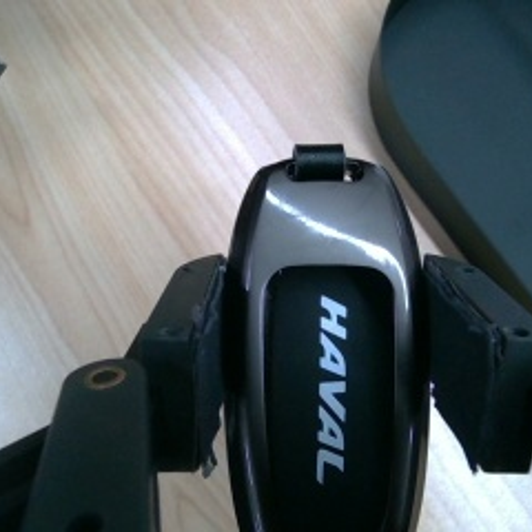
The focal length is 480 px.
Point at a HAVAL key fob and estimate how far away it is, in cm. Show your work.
Location: (324, 360)
Edge pixels: (227, 339), (413, 339)
Size in the image = 413 − 227 = 186 px
Actual size ≈ 3.2 cm
Distance from the camera = focal length × actual size / size in the image = 480 × 3.2 / 186 = 8.3 cm
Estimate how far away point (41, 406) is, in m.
0.211
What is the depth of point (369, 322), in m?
0.082
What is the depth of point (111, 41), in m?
0.250
